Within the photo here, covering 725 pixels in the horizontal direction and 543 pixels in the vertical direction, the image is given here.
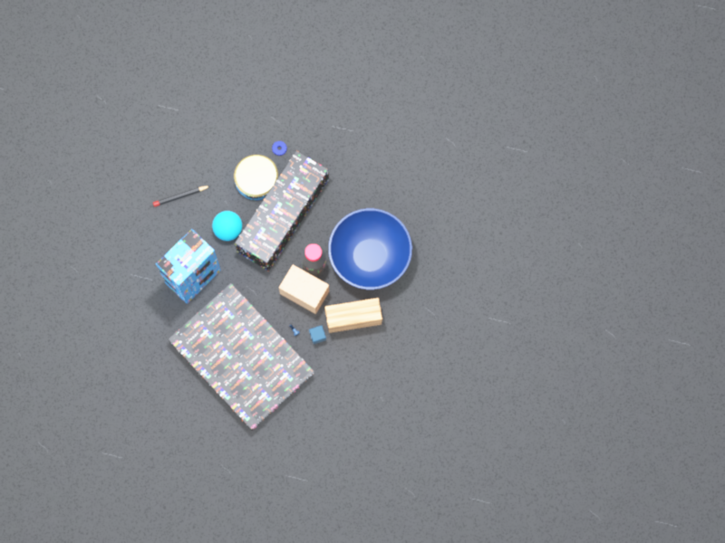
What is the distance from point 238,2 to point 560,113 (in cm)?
68.2

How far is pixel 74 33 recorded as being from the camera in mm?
3150

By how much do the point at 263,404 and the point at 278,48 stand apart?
0.72 m

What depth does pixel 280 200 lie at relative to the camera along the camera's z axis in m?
3.00

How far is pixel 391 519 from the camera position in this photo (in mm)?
2935

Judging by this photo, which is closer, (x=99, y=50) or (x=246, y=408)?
(x=246, y=408)

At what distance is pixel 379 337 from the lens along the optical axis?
3.02 m

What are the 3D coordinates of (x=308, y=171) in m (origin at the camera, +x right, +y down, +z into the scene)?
(-0.103, -0.192, 3.016)

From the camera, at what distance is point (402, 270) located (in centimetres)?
299.4

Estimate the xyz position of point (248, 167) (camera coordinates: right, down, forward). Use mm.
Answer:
(-220, -201, 3053)

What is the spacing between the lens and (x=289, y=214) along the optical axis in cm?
299.6

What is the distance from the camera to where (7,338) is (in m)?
3.01

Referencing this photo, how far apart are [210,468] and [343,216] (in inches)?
21.62

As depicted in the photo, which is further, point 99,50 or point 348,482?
point 99,50

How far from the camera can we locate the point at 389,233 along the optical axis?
9.987 ft

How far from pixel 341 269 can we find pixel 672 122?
725mm
